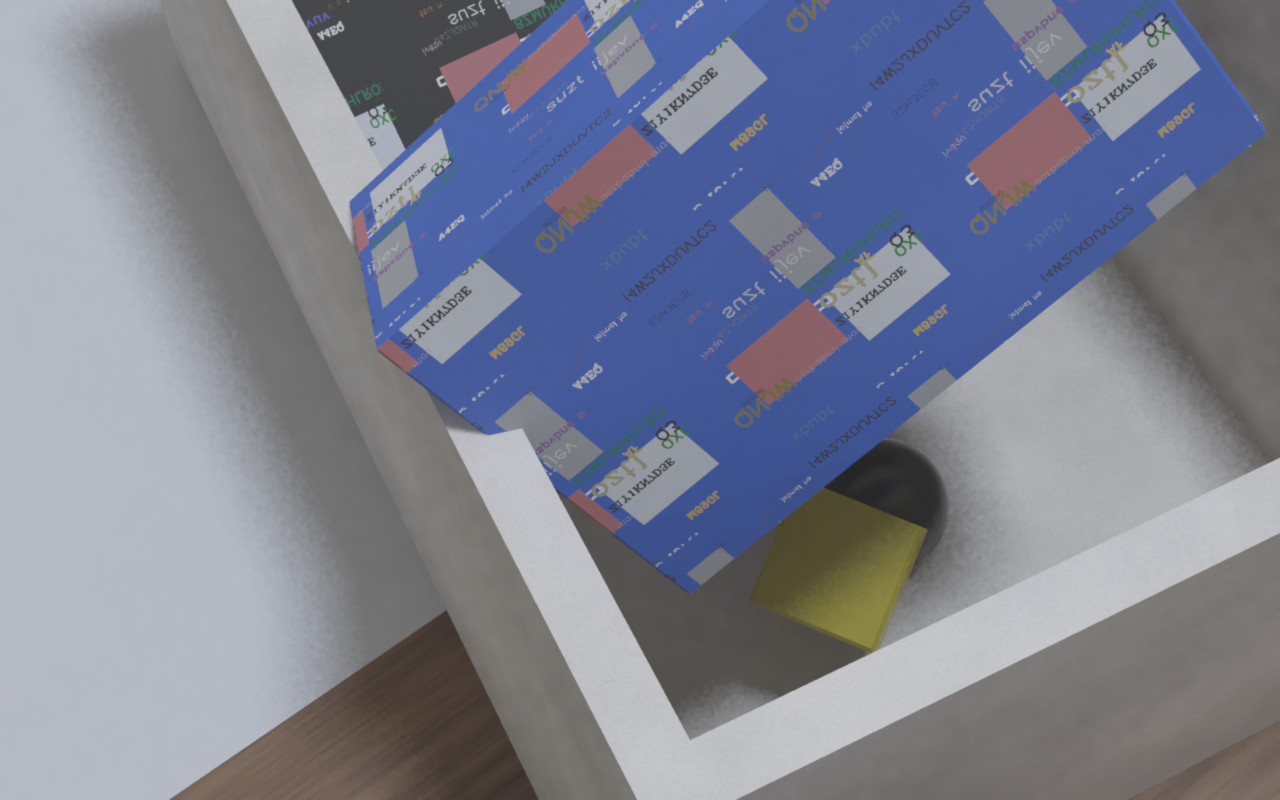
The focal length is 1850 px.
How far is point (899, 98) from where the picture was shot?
358 mm

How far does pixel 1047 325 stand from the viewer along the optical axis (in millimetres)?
595

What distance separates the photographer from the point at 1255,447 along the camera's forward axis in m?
0.571

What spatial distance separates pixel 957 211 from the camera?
0.376 meters

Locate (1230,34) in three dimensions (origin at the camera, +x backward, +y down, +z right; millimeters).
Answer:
(-502, -99, 160)

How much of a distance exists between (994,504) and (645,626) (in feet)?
0.371

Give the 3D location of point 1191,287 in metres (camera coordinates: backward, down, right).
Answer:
(-0.571, -0.035, 0.170)

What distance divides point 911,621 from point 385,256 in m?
0.226

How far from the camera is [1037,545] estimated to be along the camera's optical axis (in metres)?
0.554

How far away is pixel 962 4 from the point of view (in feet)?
1.147

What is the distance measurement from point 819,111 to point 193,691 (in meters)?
0.280

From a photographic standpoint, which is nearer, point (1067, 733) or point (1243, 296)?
point (1067, 733)

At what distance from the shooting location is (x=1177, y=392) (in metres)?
0.581

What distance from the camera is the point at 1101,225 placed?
38.6cm

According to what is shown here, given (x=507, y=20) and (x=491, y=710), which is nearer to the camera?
(x=507, y=20)

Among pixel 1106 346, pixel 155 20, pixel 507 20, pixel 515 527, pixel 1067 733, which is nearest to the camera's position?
pixel 515 527

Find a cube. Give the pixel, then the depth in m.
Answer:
(839, 568), 0.485 m

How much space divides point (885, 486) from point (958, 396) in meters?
0.073
